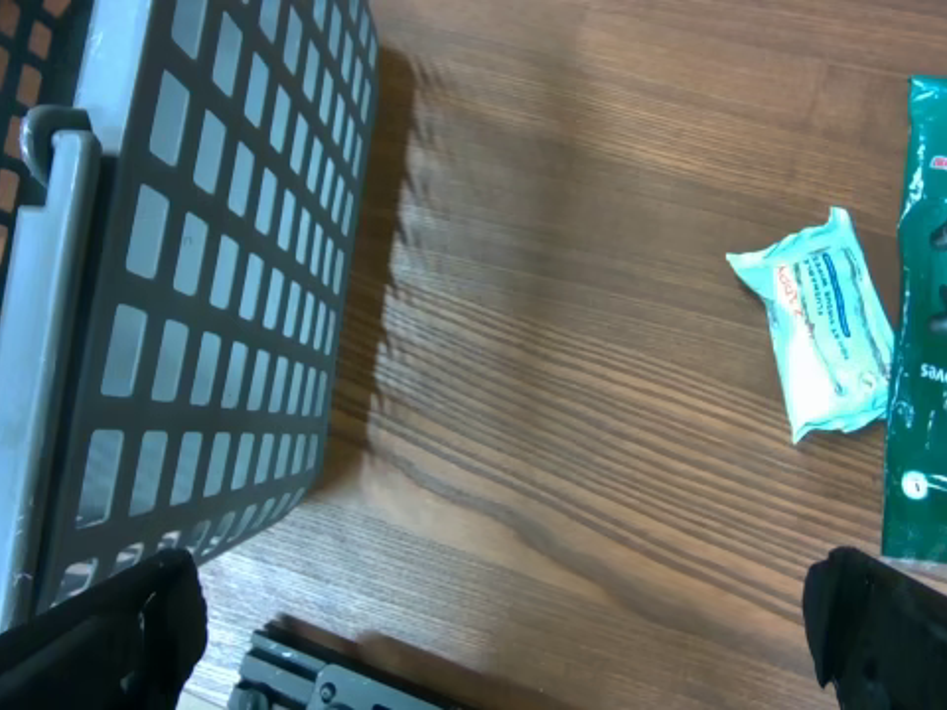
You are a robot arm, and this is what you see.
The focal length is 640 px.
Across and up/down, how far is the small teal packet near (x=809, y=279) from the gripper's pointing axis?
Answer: It's 16.8 centimeters right and 4.8 centimeters down in the gripper's frame.
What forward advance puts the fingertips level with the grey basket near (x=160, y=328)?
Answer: 11.3 centimeters forward.
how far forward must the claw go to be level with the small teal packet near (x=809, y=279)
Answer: Still 27.5 centimeters.
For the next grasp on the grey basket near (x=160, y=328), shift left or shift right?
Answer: The answer is left.
